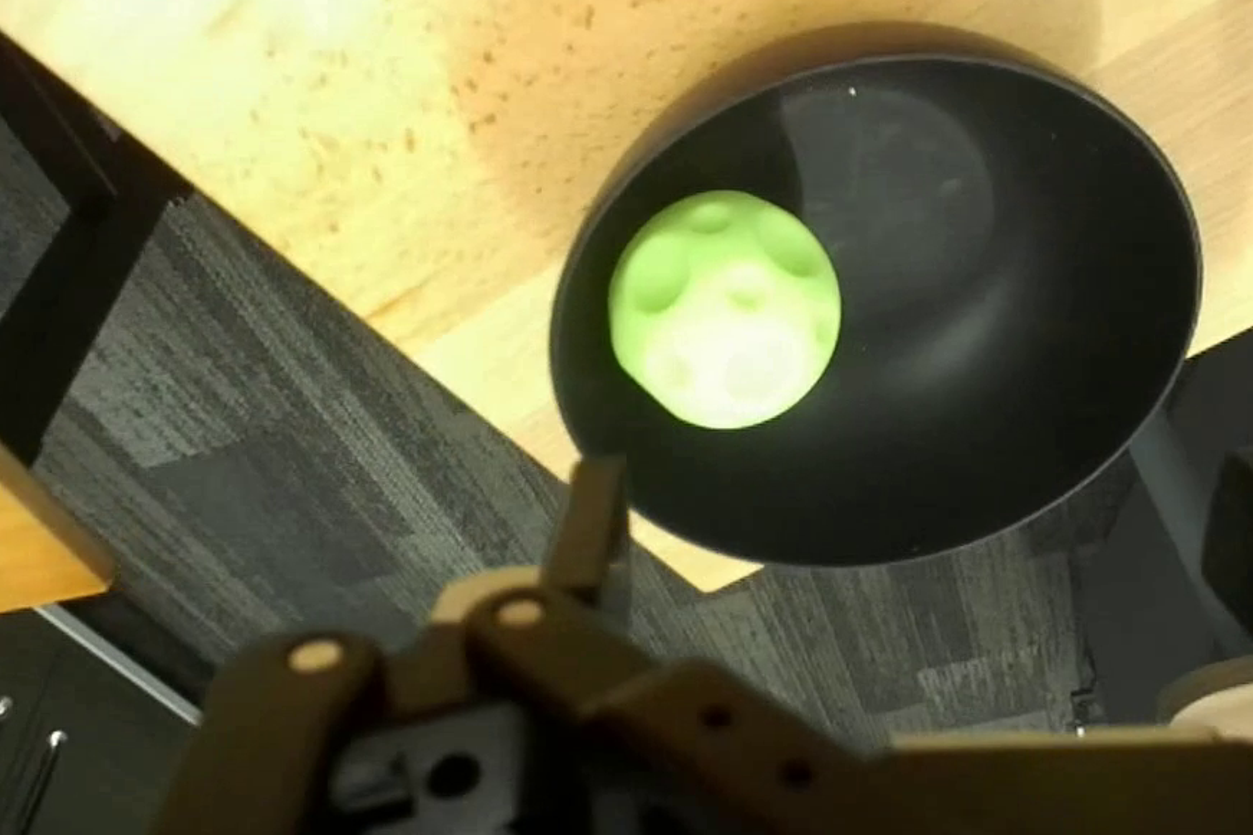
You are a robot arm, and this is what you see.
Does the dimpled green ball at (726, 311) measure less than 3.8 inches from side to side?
yes
